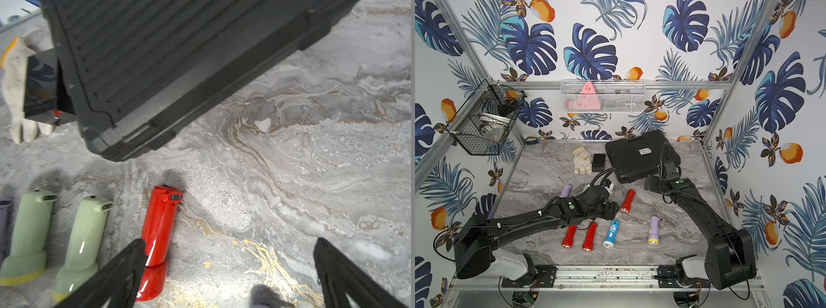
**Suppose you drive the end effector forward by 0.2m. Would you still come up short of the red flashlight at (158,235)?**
no

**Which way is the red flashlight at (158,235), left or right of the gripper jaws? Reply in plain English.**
For the red flashlight at (158,235), it's left.

